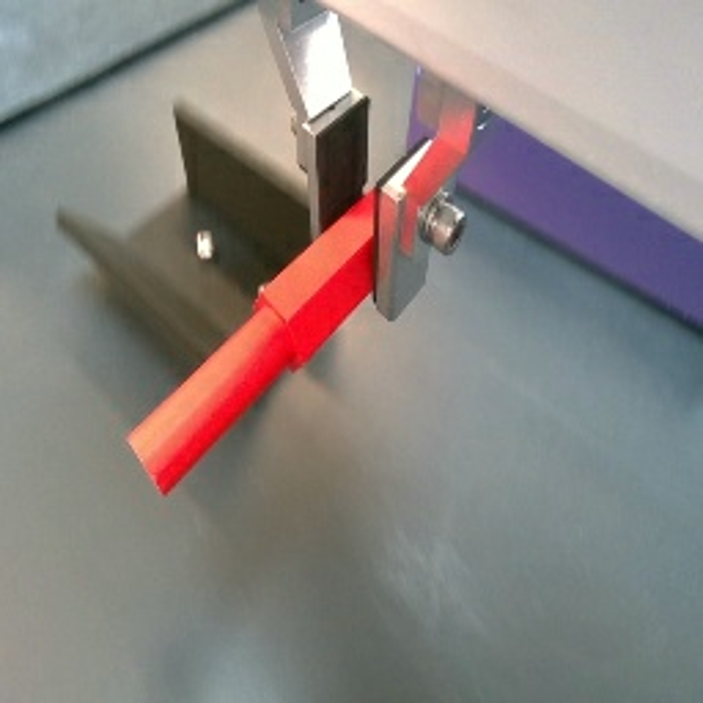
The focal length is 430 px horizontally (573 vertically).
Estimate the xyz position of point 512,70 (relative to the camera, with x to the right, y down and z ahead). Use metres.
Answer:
(0.026, -0.033, 0.065)

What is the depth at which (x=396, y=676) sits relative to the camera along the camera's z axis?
161 millimetres

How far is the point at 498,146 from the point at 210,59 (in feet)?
0.862

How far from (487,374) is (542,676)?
4.25 inches

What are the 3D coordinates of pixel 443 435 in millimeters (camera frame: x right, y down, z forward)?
(49, 31, 212)

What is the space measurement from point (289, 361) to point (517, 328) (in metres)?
0.163

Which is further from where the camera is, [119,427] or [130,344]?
[130,344]

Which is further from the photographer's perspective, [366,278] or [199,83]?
[199,83]

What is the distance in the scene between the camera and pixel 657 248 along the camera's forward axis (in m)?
0.243

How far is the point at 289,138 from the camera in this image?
327 millimetres

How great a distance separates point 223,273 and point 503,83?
0.202m

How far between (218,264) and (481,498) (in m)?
0.171

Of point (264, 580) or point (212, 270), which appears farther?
point (212, 270)

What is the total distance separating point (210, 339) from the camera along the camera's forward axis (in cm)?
20.1

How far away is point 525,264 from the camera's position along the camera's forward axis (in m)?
0.273

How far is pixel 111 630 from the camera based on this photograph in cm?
16.3

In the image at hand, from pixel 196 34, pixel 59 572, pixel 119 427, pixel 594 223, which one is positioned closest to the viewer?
pixel 59 572

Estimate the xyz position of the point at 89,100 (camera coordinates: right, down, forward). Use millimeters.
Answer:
(-203, -150, 338)

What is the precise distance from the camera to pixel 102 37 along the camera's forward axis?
0.350 meters

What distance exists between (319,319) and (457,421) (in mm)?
108

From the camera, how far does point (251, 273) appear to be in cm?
24.7

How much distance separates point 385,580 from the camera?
6.99 inches

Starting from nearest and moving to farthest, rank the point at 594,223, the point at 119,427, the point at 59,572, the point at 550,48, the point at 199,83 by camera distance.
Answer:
1. the point at 550,48
2. the point at 59,572
3. the point at 119,427
4. the point at 594,223
5. the point at 199,83
